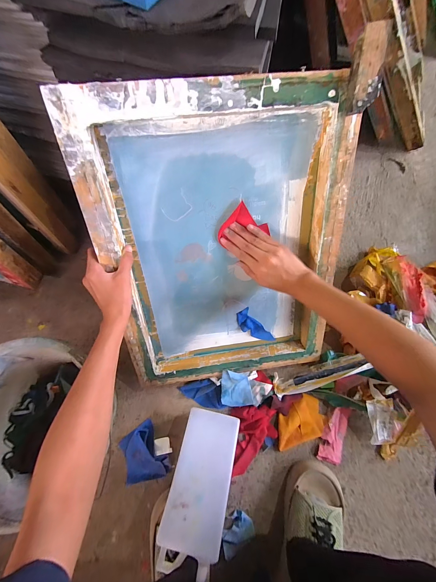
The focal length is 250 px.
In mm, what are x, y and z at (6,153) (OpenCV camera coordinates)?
(-344, -223, 399)

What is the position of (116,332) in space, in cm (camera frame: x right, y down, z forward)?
(-14.4, 5.9, 34.9)

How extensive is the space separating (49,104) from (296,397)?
607 mm

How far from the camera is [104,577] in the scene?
1.421ft

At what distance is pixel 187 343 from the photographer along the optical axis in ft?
1.638

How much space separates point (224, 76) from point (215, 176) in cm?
11.1

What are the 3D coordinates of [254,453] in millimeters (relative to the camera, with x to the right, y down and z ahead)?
(72, 324, 491)

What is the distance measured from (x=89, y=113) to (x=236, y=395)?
50.4 cm

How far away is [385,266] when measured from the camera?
55.6 cm

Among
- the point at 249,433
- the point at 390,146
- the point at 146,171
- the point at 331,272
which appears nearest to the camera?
the point at 146,171

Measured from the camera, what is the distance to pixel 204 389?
1.679 ft

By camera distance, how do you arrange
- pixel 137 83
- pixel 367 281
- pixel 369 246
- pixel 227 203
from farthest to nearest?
pixel 369 246 → pixel 367 281 → pixel 227 203 → pixel 137 83

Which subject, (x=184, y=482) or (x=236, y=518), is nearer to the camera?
(x=184, y=482)

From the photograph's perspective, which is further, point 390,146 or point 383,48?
point 390,146

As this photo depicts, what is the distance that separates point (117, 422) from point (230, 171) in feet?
1.688

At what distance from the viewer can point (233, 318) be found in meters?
0.485

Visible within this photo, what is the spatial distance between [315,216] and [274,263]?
104 mm

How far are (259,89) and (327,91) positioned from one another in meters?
0.085

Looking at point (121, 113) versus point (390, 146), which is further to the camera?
point (390, 146)

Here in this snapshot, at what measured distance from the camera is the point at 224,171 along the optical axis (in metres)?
0.360

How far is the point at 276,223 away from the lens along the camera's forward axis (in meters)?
0.407

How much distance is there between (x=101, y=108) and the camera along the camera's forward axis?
276 millimetres

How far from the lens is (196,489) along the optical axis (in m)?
0.399
